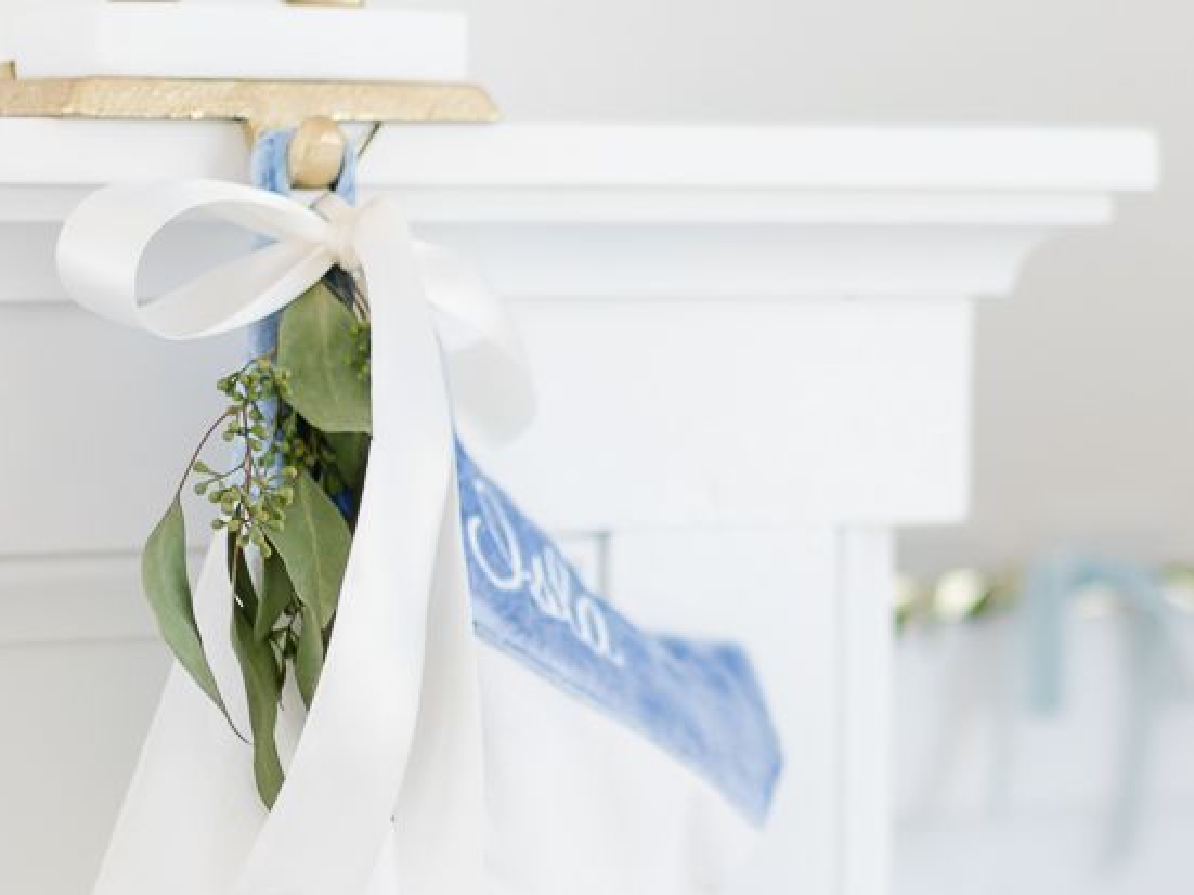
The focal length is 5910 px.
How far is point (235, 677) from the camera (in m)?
1.56
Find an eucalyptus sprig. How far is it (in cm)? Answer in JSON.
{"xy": [271, 516], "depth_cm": 155.6}
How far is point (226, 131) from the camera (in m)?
1.57
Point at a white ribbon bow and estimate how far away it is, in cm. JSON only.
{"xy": [393, 566], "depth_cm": 150.8}
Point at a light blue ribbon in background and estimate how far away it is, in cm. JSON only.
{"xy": [1138, 664], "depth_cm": 209.4}
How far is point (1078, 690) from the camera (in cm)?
208.8
